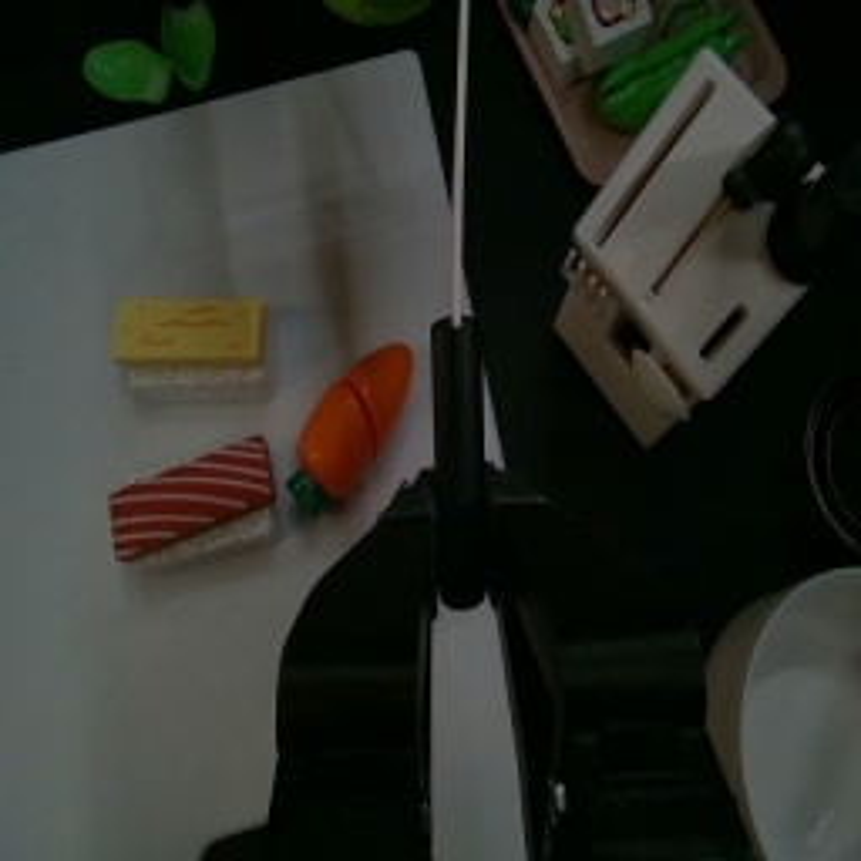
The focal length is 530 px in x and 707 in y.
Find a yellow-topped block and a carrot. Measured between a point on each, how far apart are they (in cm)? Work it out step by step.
Yellow-topped block: at (190, 338), depth ≈ 28.4 cm
Carrot: at (351, 418), depth ≈ 27.1 cm
Gap across the image ≈ 9.6 cm
Depth gap = 28.4 - 27.1 = 1.3 cm
Distance = √(gap across the image² + depth gap²) = √(9.6² + 1.3²) = 9.7 cm
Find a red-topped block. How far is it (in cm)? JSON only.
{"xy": [190, 499], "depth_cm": 26.4}
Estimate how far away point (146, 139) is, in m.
0.354
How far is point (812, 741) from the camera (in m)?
0.261
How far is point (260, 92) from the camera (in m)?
0.364
